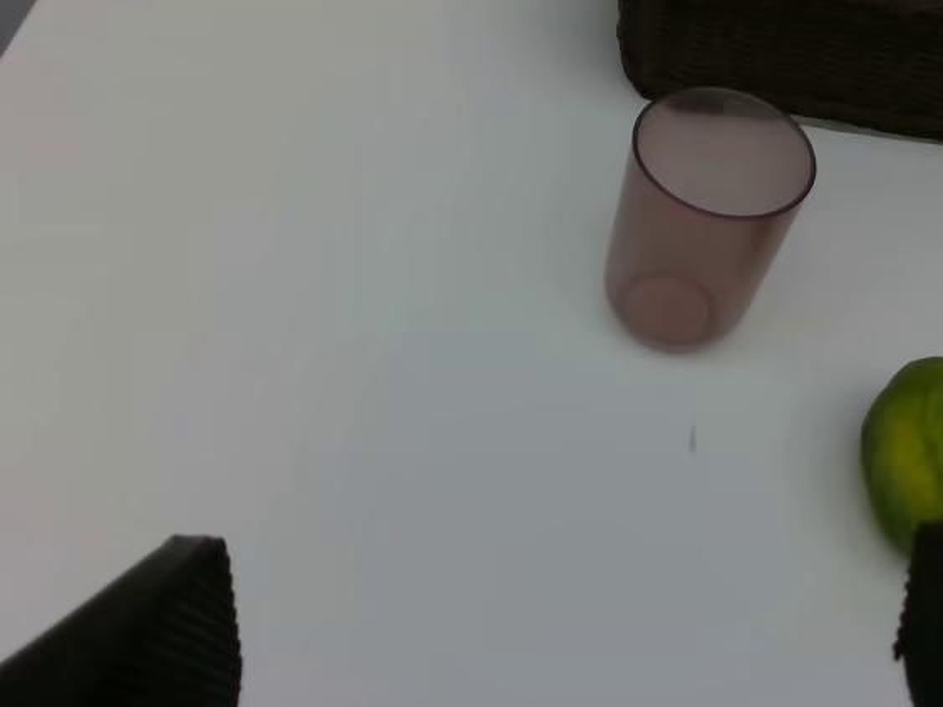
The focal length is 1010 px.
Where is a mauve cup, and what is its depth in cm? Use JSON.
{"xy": [721, 171], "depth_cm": 40.5}
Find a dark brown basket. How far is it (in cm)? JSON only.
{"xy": [910, 19], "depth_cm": 45.9}
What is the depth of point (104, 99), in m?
0.485
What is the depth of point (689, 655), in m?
0.358
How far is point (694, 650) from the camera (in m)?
0.359
